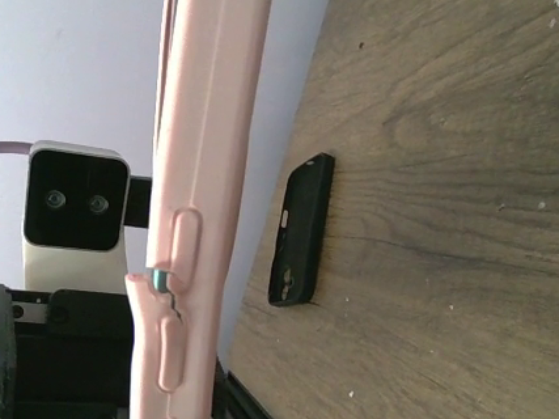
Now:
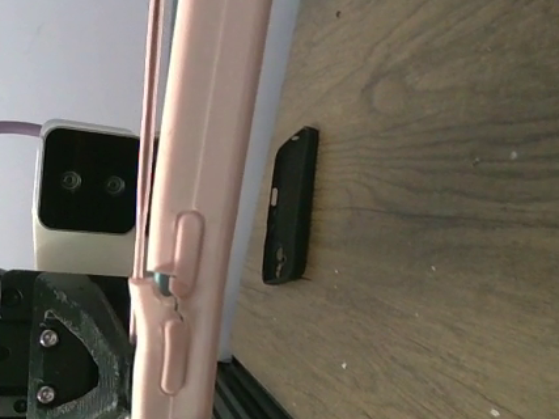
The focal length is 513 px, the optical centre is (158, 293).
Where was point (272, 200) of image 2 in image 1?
[282, 222]
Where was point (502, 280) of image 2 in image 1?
[523, 326]
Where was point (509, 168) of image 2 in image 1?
[536, 217]
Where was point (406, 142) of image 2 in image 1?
[428, 179]
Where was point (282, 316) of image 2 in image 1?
[286, 338]
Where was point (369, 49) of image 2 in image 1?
[393, 83]
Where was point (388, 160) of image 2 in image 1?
[408, 195]
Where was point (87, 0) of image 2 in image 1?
[109, 9]
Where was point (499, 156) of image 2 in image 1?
[526, 204]
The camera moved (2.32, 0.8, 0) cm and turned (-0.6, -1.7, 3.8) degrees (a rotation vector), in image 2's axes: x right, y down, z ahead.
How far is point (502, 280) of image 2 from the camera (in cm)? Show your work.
Match in image 1: (523, 326)
Lens distortion: small
Corrected for the turn = (523, 326) rotated by (0.6, 1.7, -3.8) degrees = (548, 296)
Disparity in x = 548 − 502 = 46 px
Pixels from centre = 548 − 158 = 390 px
Depth = (focal length × move right − pixels from centre × move ahead) / disparity = (513 × 2.32 − 390 × 0) / 46 = (1190.16 − 0) / 46 = 1190.16 / 46 = 25.9 cm
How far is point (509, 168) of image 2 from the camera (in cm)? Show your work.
Match in image 1: (536, 217)
Lens distortion: too large to triangulate
Estimated depth ≈ 25.7 cm
